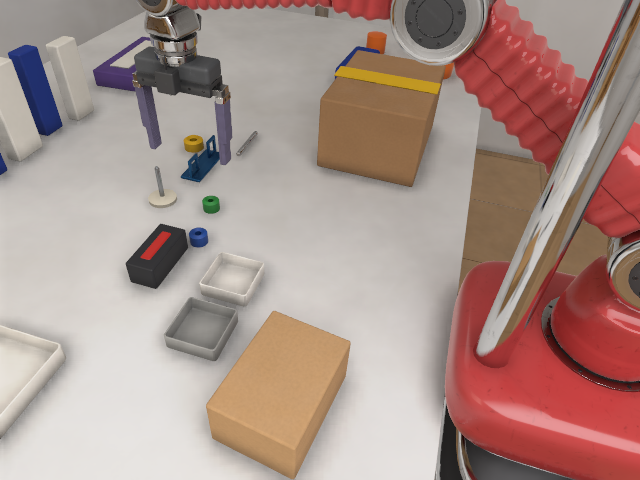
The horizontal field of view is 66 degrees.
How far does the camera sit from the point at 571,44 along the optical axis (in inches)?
90.84

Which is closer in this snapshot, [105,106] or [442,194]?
[442,194]

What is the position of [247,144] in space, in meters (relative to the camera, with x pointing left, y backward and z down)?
(0.185, -1.256, -0.244)

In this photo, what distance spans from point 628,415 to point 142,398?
0.67 meters

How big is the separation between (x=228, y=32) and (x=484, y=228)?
137.4 centimetres

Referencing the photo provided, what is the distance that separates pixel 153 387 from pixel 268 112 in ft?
2.94

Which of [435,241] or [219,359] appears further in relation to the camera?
[435,241]

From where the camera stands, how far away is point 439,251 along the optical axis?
100.2cm

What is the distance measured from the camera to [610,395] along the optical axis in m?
0.66

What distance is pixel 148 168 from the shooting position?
117.0cm

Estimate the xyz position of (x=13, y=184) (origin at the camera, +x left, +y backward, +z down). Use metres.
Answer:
(0.684, -1.097, -0.124)

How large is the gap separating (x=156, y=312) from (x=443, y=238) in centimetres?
58.6

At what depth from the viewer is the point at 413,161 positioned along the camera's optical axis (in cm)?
111.8

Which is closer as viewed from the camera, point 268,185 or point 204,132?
point 268,185

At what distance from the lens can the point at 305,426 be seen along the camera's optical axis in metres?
0.61

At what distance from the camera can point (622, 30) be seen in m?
0.40

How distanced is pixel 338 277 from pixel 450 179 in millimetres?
447

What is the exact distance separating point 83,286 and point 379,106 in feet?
2.29

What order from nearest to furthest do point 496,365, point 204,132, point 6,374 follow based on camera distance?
point 496,365
point 6,374
point 204,132

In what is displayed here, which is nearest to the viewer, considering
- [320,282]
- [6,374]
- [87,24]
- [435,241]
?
[6,374]

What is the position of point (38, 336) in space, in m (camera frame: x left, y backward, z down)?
(0.457, -0.798, 0.157)

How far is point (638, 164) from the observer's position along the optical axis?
20.58 inches

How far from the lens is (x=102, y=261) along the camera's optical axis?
0.93 m
